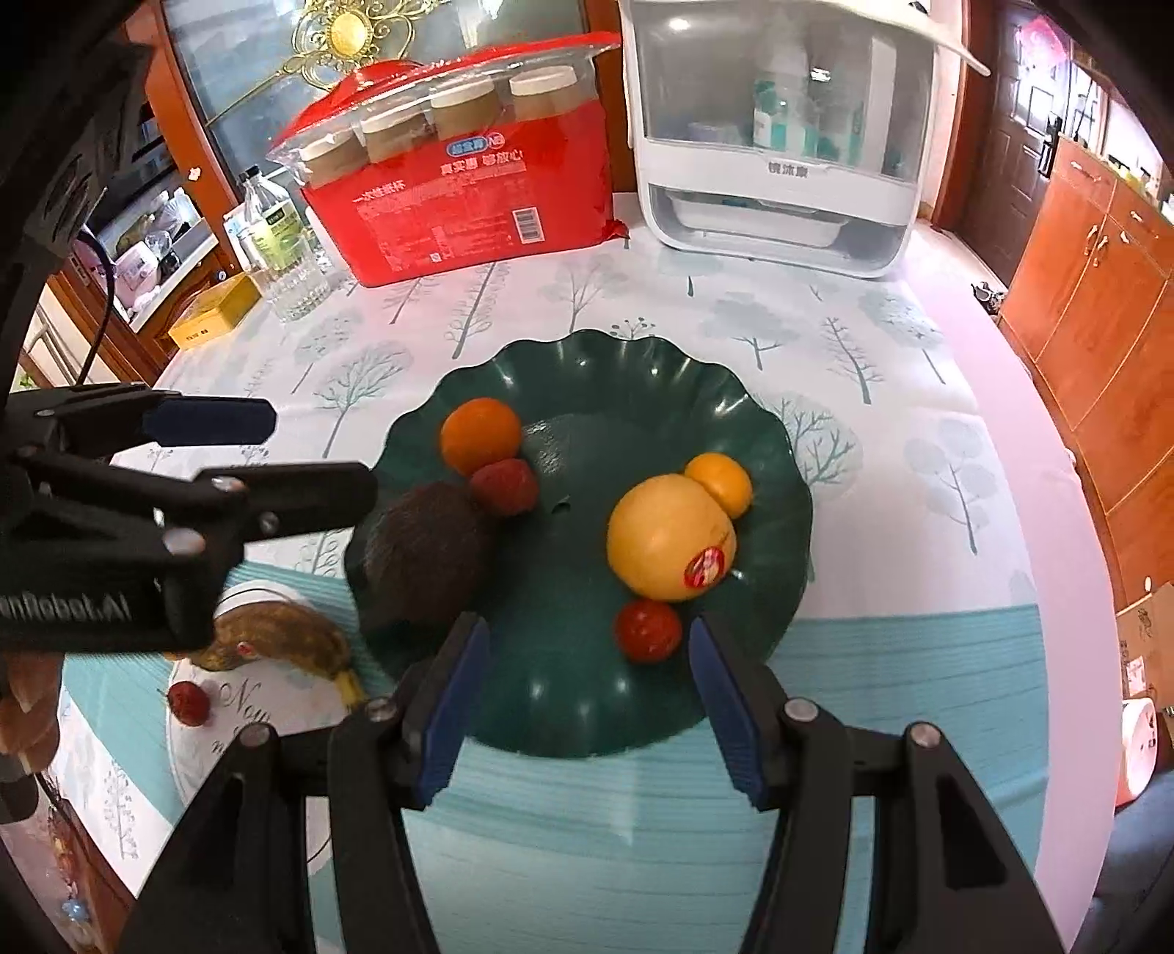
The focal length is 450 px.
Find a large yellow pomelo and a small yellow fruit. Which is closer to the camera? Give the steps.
Large yellow pomelo: at (670, 538), depth ≈ 17.5 cm
Small yellow fruit: at (727, 481), depth ≈ 20.1 cm
Compare the depths: 17.5 < 20.1
Closer to the camera: large yellow pomelo
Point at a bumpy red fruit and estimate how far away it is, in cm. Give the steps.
Pixel: (503, 488)
Edges: (475, 498), (535, 479)
Size in the image = √((535 - 475)² + (498 - 479)²) = 63 px
Real size ≈ 3.1 cm
Depth = focal length · real size / size in the image = 450 · 3.1 / 63 = 22.1 cm
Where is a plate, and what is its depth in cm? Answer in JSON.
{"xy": [609, 412], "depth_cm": 26.3}
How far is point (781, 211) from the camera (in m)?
0.298
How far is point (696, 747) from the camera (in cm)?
17.5
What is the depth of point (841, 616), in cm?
19.3
